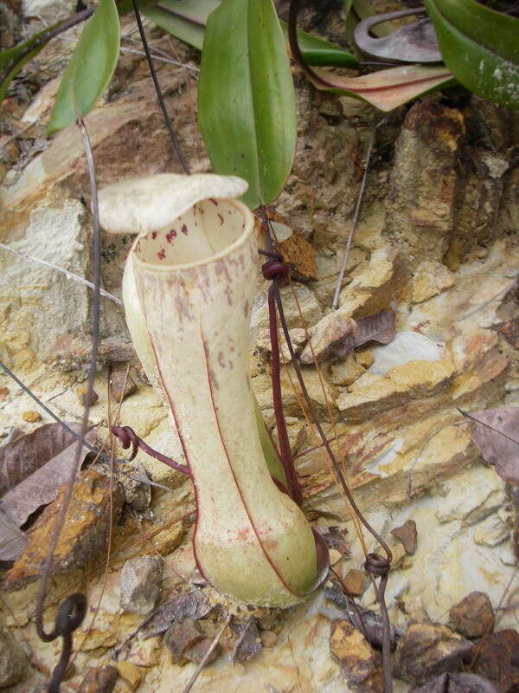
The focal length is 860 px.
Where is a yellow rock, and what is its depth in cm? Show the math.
Position in the image: (431, 281)
Edge pixels: (412, 296), (447, 268)
Apparent span = sqrt((447 - 412)^2 + (296 - 268)^2) = 45 px
True span ≈ 2.3 cm
Depth = focal length * true span / apparent span = 860 * 2.3 / 45 = 44.0 cm
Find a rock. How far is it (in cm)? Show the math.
Position in the image: (425, 180)
Edge pixels: (411, 265), (433, 97)
Apparent span = sqrt((433 - 411)^2 + (265 - 97)^2) = 169 px
True span ≈ 8.2 cm
Depth = focal length * true span / apparent span = 860 * 8.2 / 169 = 41.7 cm
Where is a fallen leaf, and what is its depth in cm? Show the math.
Position in the image: (387, 84)
Edge pixels: (316, 86), (454, 82)
Apparent span = sqrt((454 - 316)^2 + (86 - 82)^2) = 138 px
True span ≈ 6.4 cm
Depth = focal length * true span / apparent span = 860 * 6.4 / 138 = 39.9 cm
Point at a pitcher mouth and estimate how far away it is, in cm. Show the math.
Position in the image: (195, 236)
Edge pixels: (133, 260), (252, 215)
Apparent span = sqrt((252 - 133)^2 + (260 - 215)^2) = 127 px
True span ≈ 4.5 cm
Depth = focal length * true span / apparent span = 860 * 4.5 / 127 = 30.5 cm
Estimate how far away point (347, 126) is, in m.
0.447
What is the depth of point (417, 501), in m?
0.365
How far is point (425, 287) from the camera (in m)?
0.428
